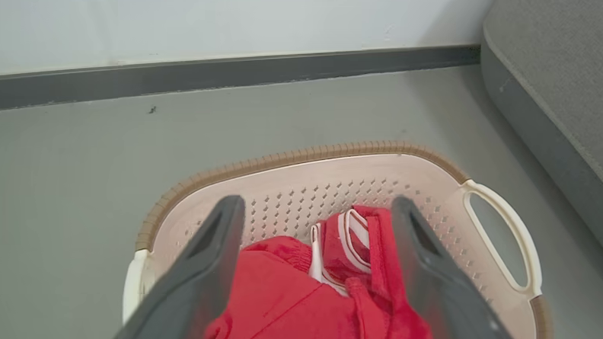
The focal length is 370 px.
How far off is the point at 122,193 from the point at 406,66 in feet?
1.601

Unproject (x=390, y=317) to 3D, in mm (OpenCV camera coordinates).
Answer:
(81, 134, 319)

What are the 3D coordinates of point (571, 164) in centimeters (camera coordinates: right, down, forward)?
(35.3, -0.7, 46.1)

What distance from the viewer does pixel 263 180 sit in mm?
331

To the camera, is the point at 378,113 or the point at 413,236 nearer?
the point at 413,236

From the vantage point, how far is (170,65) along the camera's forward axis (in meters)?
0.499

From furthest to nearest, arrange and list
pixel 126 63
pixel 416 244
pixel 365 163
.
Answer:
pixel 126 63
pixel 365 163
pixel 416 244

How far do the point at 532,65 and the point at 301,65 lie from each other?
321mm

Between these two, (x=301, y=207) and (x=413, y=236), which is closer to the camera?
(x=413, y=236)

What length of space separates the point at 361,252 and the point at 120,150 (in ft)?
1.050

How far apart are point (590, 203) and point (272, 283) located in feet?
1.410

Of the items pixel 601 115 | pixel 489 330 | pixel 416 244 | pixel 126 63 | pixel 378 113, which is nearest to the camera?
pixel 489 330

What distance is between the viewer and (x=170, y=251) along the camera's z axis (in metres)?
0.276

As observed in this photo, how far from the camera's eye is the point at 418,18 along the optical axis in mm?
571

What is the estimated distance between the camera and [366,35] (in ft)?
1.857

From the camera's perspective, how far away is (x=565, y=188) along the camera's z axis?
19.16 inches

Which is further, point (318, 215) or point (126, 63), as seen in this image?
point (126, 63)

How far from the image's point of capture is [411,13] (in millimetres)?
561

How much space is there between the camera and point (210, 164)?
0.470 metres

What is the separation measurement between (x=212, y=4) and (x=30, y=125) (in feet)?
0.890

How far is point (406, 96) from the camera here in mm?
611

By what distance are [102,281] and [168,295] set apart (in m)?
0.351

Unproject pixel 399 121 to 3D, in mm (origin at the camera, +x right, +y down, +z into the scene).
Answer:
(153, -74, 576)
